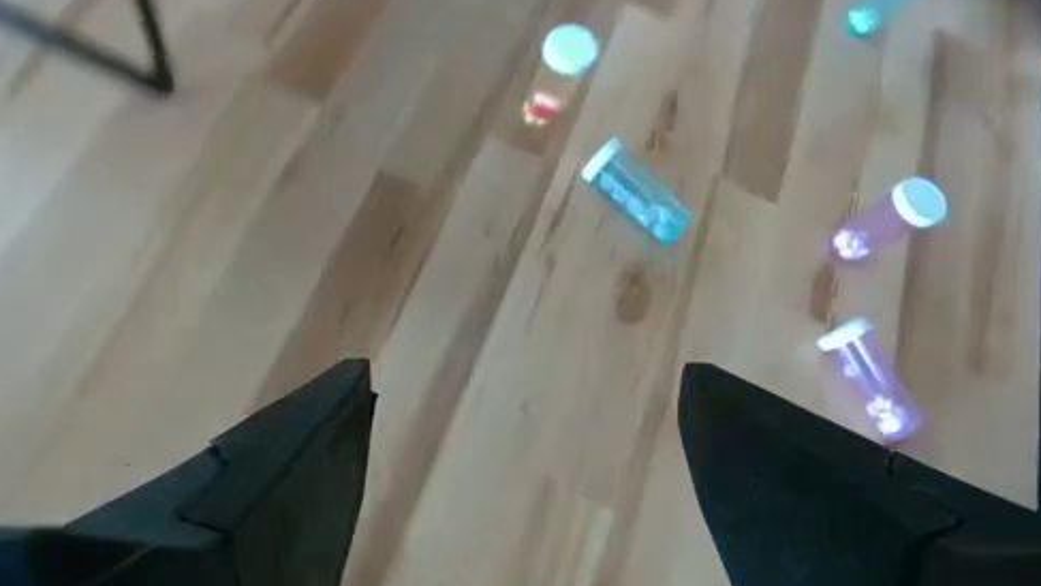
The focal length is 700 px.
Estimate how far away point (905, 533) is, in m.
0.06
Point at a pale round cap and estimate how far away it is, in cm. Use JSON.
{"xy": [569, 43], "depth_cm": 35.1}
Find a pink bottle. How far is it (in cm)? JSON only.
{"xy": [907, 212], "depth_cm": 36.1}
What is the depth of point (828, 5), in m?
0.50
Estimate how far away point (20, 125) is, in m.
0.34
